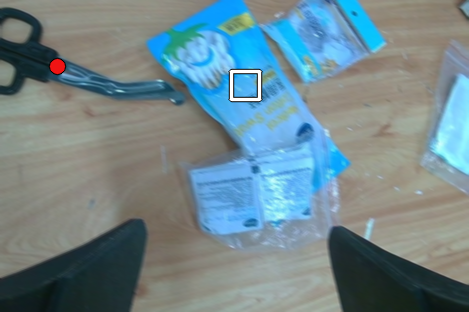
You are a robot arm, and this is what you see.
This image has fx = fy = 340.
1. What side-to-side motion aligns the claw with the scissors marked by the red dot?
Left: 13.5 cm
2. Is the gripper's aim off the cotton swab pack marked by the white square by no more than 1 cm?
No
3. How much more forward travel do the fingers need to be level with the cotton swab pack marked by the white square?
15.1 cm
